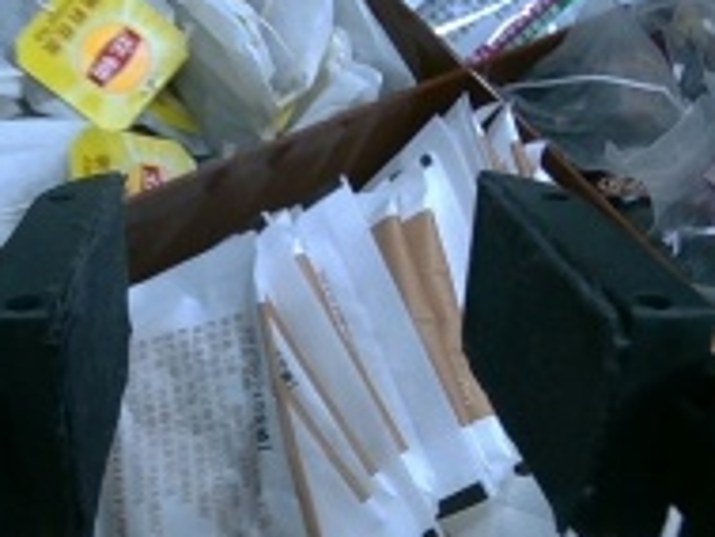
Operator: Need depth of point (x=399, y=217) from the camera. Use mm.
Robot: Approx. 162 mm
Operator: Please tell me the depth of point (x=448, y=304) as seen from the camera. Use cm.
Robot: Approx. 15.5 cm
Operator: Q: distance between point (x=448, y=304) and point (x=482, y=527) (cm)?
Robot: Approx. 4.0 cm
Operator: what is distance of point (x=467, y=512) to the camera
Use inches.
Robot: Approx. 5.4 in
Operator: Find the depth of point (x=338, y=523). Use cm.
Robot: Approx. 13.3 cm
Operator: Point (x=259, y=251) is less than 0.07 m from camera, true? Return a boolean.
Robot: False
